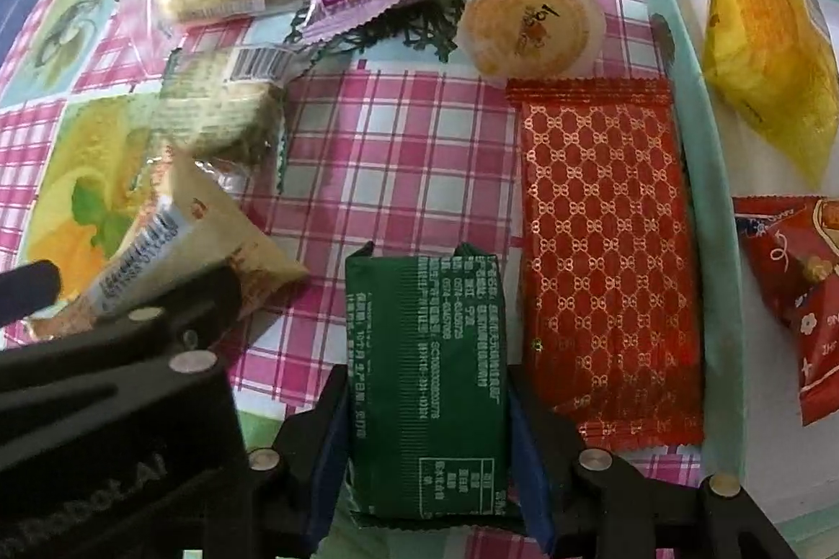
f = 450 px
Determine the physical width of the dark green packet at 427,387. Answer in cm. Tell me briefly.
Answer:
3.8 cm
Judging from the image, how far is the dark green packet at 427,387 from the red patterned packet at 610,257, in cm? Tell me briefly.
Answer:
~6.6 cm
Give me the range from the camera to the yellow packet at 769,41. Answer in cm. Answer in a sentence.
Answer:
I'd estimate 10.0 cm.
